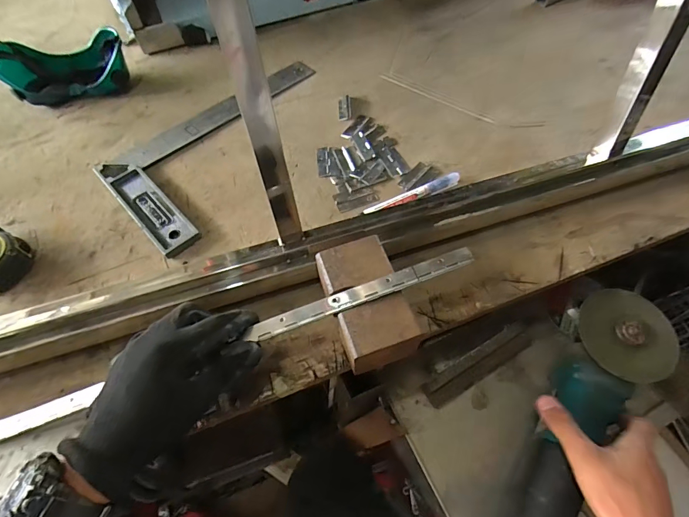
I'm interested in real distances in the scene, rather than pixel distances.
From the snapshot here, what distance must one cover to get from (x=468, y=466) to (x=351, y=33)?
68.8cm

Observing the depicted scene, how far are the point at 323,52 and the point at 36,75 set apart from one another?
1.460 ft

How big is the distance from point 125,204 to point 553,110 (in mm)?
591

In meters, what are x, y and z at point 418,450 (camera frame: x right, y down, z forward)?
(0.083, 0.215, 0.434)

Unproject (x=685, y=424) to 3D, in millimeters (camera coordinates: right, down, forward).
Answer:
(855, 415, 971)

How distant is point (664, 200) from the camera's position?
46.7 centimetres

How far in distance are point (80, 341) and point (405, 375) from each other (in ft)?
1.21

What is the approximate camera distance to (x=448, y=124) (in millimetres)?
544

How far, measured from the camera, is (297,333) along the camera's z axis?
397 mm

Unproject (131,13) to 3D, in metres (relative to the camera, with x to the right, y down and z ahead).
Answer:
(-0.331, -0.380, 0.602)

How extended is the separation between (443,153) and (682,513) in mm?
1071

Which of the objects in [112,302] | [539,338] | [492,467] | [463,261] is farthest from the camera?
[539,338]

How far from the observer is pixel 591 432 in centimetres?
40.8

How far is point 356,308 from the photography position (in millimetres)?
337

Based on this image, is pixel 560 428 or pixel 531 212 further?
pixel 531 212

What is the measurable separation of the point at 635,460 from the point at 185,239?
1.604 feet

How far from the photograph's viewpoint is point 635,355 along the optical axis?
40.6cm

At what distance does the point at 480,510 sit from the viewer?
0.41 m

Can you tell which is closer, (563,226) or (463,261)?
(463,261)

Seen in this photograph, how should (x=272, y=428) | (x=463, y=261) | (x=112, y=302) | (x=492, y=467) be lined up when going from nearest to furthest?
1. (x=463, y=261)
2. (x=112, y=302)
3. (x=492, y=467)
4. (x=272, y=428)

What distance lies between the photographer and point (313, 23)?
70.2 cm

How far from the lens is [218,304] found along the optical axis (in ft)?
1.29

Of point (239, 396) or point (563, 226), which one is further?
point (563, 226)
